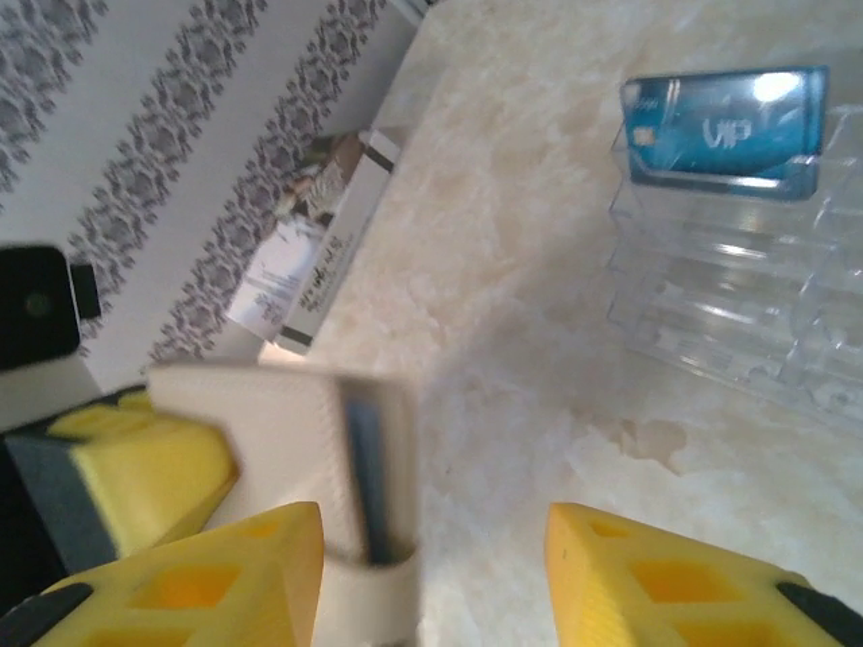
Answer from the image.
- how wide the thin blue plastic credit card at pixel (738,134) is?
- 5.3 centimetres
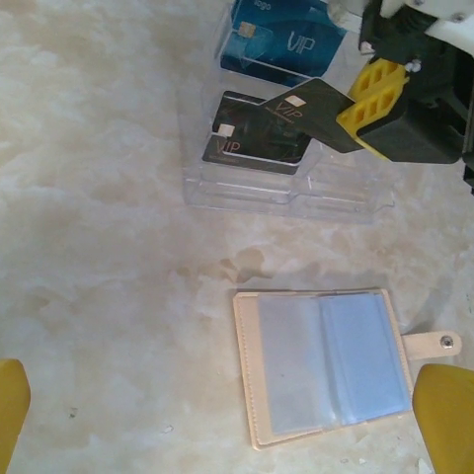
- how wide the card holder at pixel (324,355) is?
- 10.2 centimetres
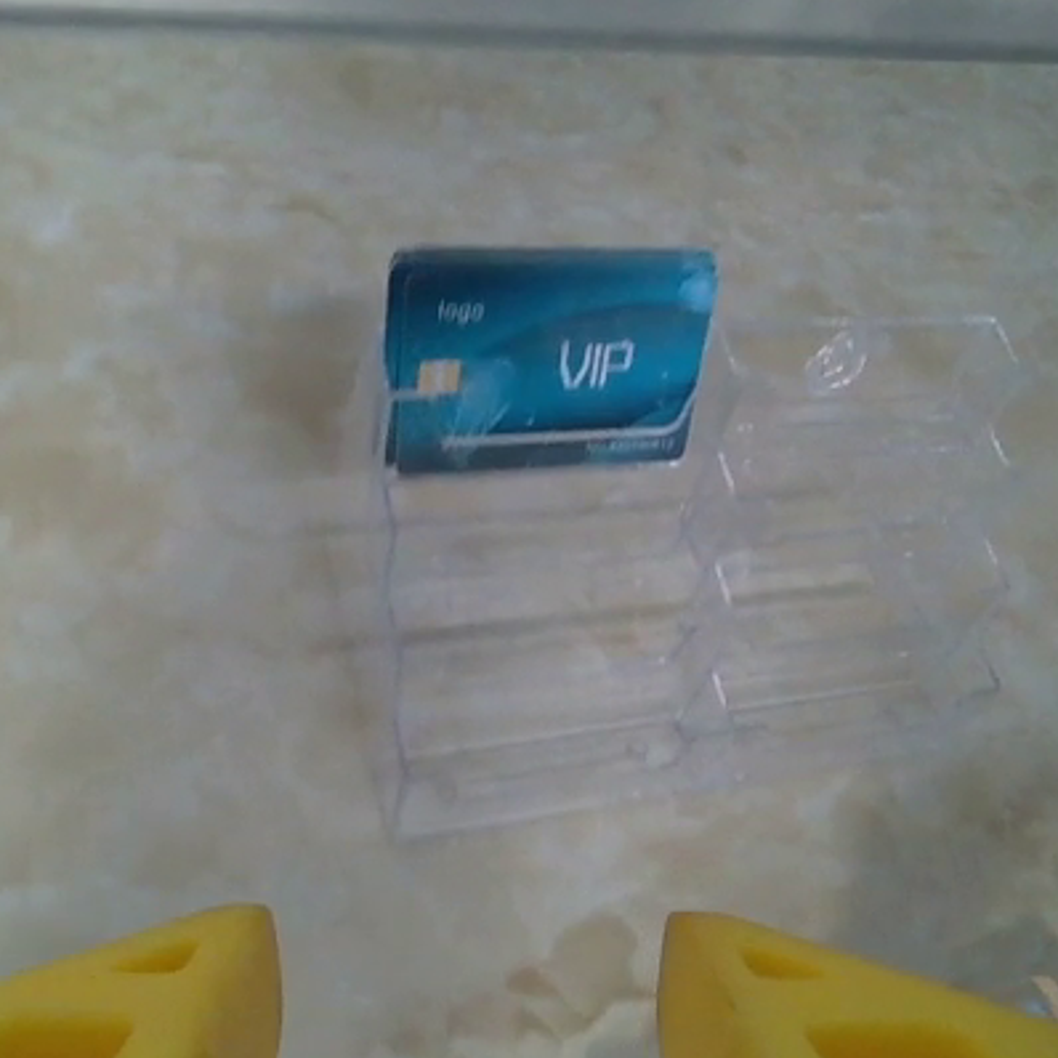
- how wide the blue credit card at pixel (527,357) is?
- 5.8 centimetres
